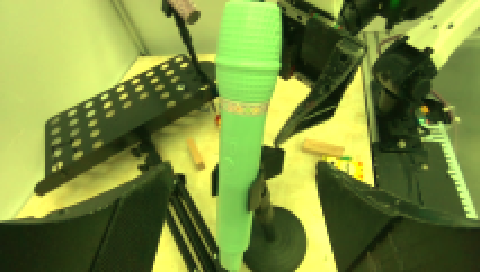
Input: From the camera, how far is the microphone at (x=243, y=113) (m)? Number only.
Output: 0.166
